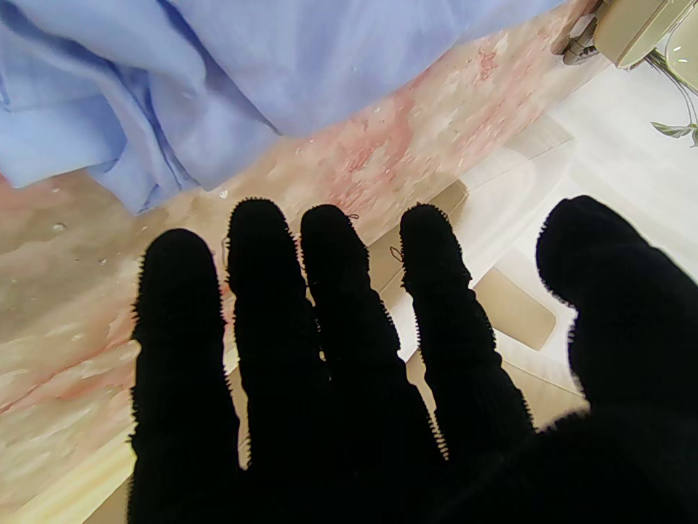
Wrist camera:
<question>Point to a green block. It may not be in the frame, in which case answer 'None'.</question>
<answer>None</answer>
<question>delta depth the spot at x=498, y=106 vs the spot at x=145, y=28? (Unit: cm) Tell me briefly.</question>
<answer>Depth difference is 38.9 cm.</answer>
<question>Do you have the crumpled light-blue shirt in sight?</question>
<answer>yes</answer>
